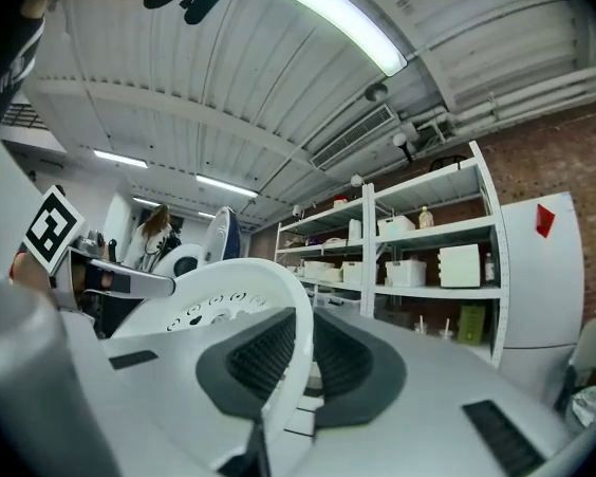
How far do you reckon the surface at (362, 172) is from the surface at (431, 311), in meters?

approx. 1.928 meters

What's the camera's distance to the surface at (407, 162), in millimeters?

approx. 1596 millimeters

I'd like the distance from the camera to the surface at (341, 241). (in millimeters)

approx. 1644 millimeters

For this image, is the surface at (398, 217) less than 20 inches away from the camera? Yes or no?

no

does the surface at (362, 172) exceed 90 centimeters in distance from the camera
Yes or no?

yes

